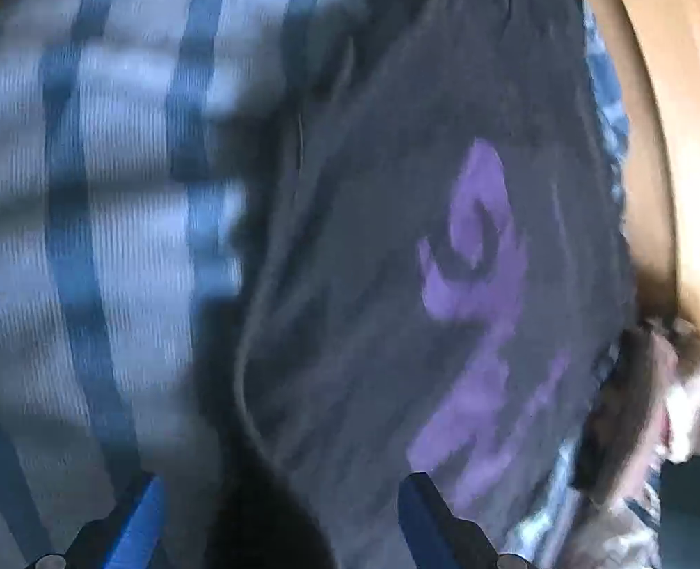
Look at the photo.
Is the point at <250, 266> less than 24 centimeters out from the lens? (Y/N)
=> Y.
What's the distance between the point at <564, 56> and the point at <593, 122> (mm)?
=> 89 millimeters.
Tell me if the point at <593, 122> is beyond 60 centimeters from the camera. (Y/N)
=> N.
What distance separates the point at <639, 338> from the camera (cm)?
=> 52.5 centimeters.
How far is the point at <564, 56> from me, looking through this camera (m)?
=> 0.361 meters.
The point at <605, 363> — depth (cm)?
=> 52.0 centimeters.
